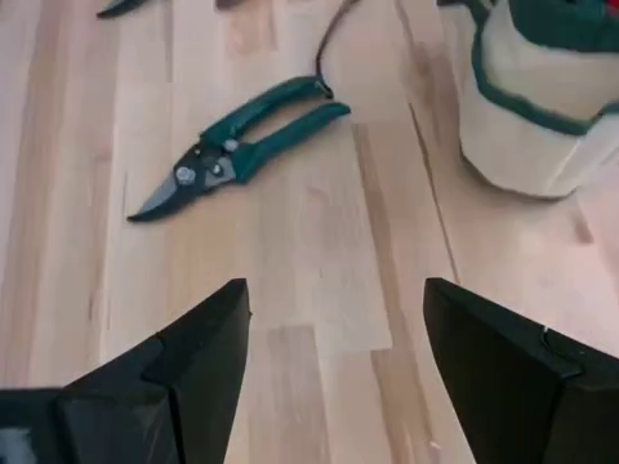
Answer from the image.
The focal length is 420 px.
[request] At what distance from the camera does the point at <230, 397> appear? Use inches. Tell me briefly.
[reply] The point at <230, 397> sits about 3.4 inches away.
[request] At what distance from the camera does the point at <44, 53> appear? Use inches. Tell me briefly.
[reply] The point at <44, 53> sits about 13.8 inches away.
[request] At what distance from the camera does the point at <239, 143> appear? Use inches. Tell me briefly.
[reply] The point at <239, 143> sits about 11.3 inches away.
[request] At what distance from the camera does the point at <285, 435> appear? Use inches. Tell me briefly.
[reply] The point at <285, 435> sits about 9.0 inches away.
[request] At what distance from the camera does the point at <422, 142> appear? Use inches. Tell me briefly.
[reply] The point at <422, 142> sits about 11.3 inches away.
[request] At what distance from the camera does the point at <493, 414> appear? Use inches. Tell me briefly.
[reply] The point at <493, 414> sits about 3.0 inches away.
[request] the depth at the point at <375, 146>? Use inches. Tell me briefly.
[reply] About 11.4 inches.
